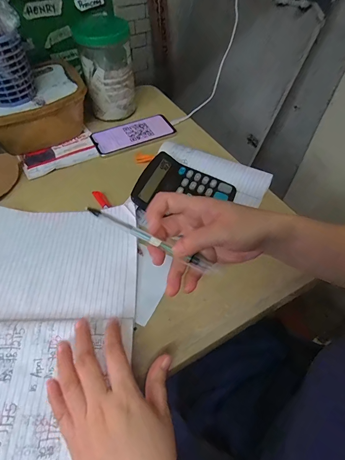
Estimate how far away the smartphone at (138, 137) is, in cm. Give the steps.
Opposite edges: (94, 145), (170, 123)
Real size parallel to the image plane ≈ 15.6 cm
Size in the image = √((170 − 94)² + (145 − 123)²) = 79 px
Focal length ≈ 300 px
Distance from the camera = focal length × real size / size in the image = 300 × 15.6 / 79 = 59.2 cm
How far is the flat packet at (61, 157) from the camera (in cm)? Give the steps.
Opposite edges: (23, 168), (93, 142)
Real size parallel to the image plane ≈ 14.1 cm
Size in the image = √((93 − 23)² + (168 − 142)²) = 75 px
Distance from the camera = focal length × real size / size in the image = 300 × 14.1 / 75 = 56.4 cm
